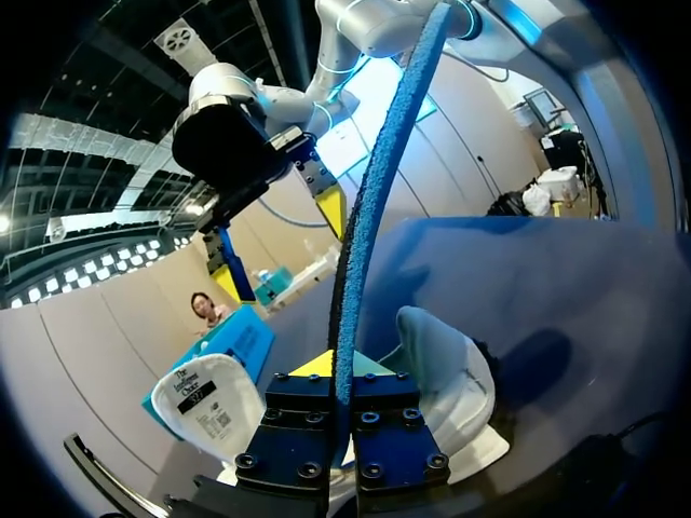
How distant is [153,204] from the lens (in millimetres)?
4498

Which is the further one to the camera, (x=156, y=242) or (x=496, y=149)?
(x=156, y=242)

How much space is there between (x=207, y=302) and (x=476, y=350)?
211.7cm

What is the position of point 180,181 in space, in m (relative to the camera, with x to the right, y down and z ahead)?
(-4.421, -2.248, 4.765)

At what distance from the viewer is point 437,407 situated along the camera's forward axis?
84 millimetres

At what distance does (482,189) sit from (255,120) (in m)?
2.415

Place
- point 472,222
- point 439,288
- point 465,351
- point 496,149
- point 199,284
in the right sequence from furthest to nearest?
point 199,284
point 496,149
point 472,222
point 439,288
point 465,351

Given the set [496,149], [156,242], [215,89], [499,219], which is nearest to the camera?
[215,89]

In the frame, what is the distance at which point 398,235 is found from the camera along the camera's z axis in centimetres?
80.7

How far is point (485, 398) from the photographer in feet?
0.294

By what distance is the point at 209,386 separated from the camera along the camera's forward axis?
0.124 metres

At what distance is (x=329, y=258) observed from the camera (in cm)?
183.9

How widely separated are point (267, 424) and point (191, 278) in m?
2.839

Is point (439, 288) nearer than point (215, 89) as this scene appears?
No

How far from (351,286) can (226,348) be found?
484mm

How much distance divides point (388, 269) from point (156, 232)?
7.020 m

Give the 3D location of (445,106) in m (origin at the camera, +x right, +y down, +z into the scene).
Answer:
(1.029, -1.599, 1.731)

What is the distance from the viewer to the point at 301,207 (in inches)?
86.26

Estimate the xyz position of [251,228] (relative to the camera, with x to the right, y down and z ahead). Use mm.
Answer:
(-1005, -394, 2326)

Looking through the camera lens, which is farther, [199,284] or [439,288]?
[199,284]

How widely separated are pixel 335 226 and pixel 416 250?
0.450 meters

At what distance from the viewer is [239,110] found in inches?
5.06

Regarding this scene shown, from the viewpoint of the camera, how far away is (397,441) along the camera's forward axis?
4.9 cm
